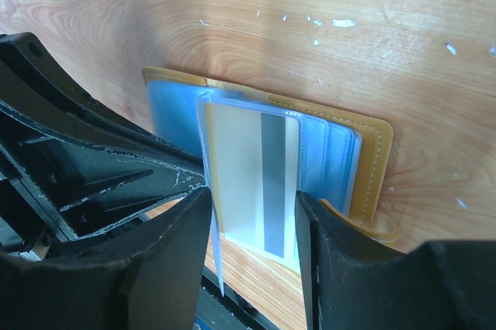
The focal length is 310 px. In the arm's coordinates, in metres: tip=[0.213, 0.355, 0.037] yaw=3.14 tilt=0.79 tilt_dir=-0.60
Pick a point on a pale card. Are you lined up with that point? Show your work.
Pale card: at (251, 153)
Going straight down, the gripper lands at: (267, 185)
Gap right in the image ≈ -0.009 m
Gap up in the image ≈ 0.017 m
Image right, in the arm's axes = (cos(yaw), sin(yaw)) = (cos(3.14), sin(3.14)) = (-1.000, 0.002)
Image up, in the arm's axes = (-sin(yaw), cos(yaw)) = (-0.002, -1.000)
Move = gap right × image right + gap up × image up = -0.009 × (-1.000, 0.002) + 0.017 × (-0.002, -1.000) = (0.009, -0.017) m
Target = tip + move = (0.213, 0.355) + (0.009, -0.017) = (0.222, 0.338) m
Length of the move = √(0.009² + (-0.017)²) = 0.019 m
Lined up (within 0.02 m)? 0.019 < 0.02, so yes
